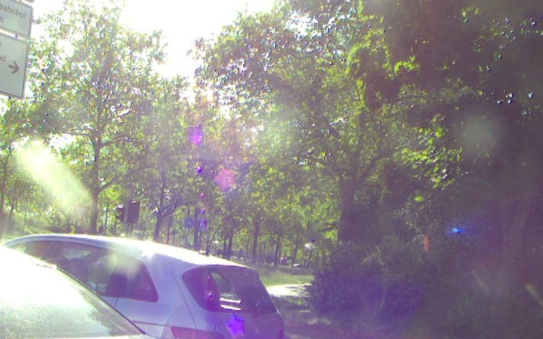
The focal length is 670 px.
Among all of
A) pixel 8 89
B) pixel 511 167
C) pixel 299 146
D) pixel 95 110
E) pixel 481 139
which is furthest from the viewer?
pixel 95 110

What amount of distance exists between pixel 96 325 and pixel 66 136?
31.6m

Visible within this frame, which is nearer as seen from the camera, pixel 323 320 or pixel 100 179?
pixel 323 320

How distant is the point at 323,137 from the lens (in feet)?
113

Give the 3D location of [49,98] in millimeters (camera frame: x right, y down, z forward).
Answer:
(-11324, -3509, 34035)

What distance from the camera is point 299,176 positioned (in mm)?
28261

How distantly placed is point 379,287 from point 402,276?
3.31 ft

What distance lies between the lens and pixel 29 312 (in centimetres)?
278

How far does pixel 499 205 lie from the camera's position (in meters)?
14.0

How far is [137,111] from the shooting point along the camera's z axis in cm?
3368

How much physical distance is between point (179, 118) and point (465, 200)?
81.3 feet

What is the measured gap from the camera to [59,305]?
2.96 meters

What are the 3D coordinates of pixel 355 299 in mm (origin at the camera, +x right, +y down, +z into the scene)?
(2085, 3118, 16686)

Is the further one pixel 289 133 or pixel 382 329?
pixel 289 133

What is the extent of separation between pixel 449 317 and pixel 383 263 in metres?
2.15

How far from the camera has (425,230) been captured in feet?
65.8

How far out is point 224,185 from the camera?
103ft

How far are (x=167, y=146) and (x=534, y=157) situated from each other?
24.8m

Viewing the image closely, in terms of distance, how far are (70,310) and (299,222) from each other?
247 ft

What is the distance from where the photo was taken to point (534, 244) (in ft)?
54.7

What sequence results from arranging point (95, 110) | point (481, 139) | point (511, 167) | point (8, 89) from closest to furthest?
point (481, 139)
point (8, 89)
point (511, 167)
point (95, 110)

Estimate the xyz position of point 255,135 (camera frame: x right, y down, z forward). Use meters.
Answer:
(-0.78, -1.43, 30.17)

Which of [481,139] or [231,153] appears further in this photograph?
[231,153]
